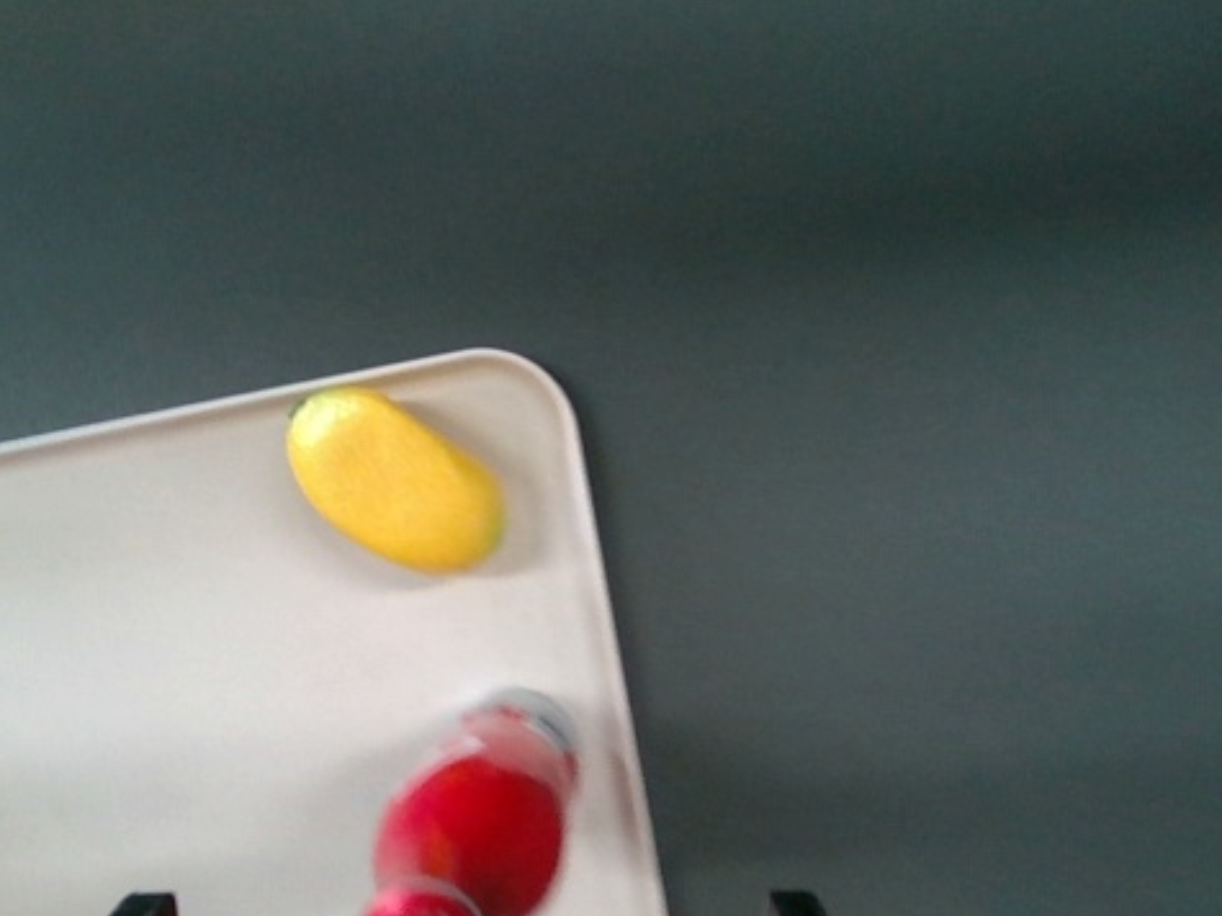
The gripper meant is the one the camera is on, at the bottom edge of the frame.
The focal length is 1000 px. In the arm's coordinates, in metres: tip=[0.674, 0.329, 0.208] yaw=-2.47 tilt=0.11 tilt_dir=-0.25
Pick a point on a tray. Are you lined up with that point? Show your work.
Tray: pixel (127, 726)
Where the gripper would land: (542, 688)
Offset right in the image ≈ -0.164 m
Offset up in the image ≈ -0.013 m
Image right, in the arm's axes = (cos(yaw), sin(yaw)) = (cos(-2.47), sin(-2.47)) = (-0.783, -0.622)
Image up, in the arm's axes = (-sin(yaw), cos(yaw)) = (0.622, -0.783)
Move = offset right × image right + offset up × image up = -0.164 × (-0.783, -0.622) + (-0.013) × (0.622, -0.783) = (0.120, 0.112) m
New position = tip + move = (0.674, 0.329) + (0.120, 0.112) = (0.794, 0.441) m
Length of the move = √(0.120² + 0.112²) = 0.164 m
Lined up (within 0.02 m)? 0.164 ≥ 0.02, so no
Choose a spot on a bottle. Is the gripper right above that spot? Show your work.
Bottle: pixel (456, 868)
Where the gripper would land: (542, 688)
Offset right in the image ≈ -0.013 m
Offset up in the image ≈ -0.021 m
Image right, in the arm's axes = (cos(yaw), sin(yaw)) = (cos(-2.47), sin(-2.47)) = (-0.783, -0.622)
Image up, in the arm's axes = (-sin(yaw), cos(yaw)) = (0.622, -0.783)
Move = offset right × image right + offset up × image up = -0.013 × (-0.783, -0.622) + (-0.021) × (0.622, -0.783) = (-0.003, 0.025) m
New position = tip + move = (0.674, 0.329) + (-0.003, 0.025) = (0.671, 0.354) m
Length of the move = √((-0.003)² + 0.025²) = 0.025 m
Lined up (within 0.02 m)? 0.025 ≥ 0.02, so no
